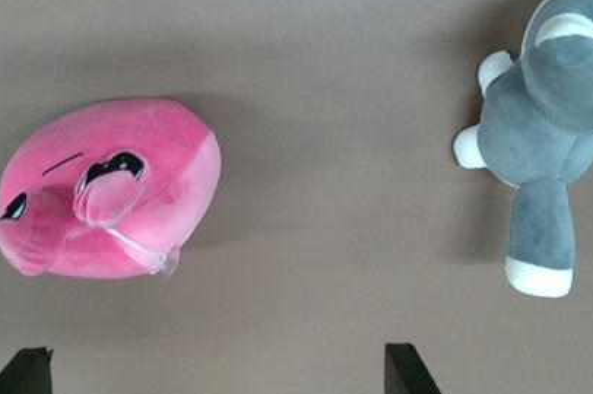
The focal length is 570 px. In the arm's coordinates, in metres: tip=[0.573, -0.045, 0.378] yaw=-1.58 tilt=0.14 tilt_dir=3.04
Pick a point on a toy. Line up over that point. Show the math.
Toy: pixel (104, 194)
Where the gripper would land: (245, 109)
Gap right in the image ~ -0.085 m
Gap up in the image ~ -0.018 m
Image right, in the arm's axes = (cos(yaw), sin(yaw)) = (cos(-1.58), sin(-1.58)) = (-0.009, -1.000)
Image up, in the arm's axes = (-sin(yaw), cos(yaw)) = (1.000, -0.009)
Move = gap right * image right + gap up * image up = -0.085 * (-0.009, -1.000) + (-0.018) * (1.000, -0.009) = (-0.017, 0.085) m
Goal = tip + move = (0.573, -0.045) + (-0.017, 0.085) = (0.556, 0.040) m
Length of the move = sqrt((-0.017)**2 + 0.085**2) = 0.087 m
Lined up already (within 0.02 m)? 0.087 >= 0.02, so no
